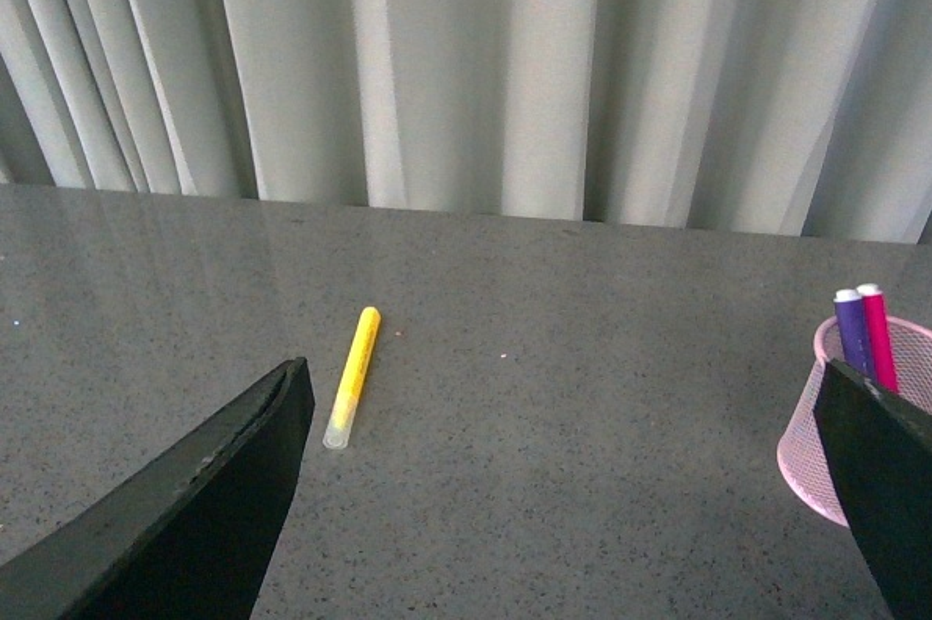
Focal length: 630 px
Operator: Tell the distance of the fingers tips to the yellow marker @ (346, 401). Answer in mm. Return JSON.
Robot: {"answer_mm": 350}
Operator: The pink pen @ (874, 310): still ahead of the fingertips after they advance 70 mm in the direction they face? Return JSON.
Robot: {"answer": true}
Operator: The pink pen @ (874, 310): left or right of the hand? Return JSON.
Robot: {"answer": "right"}
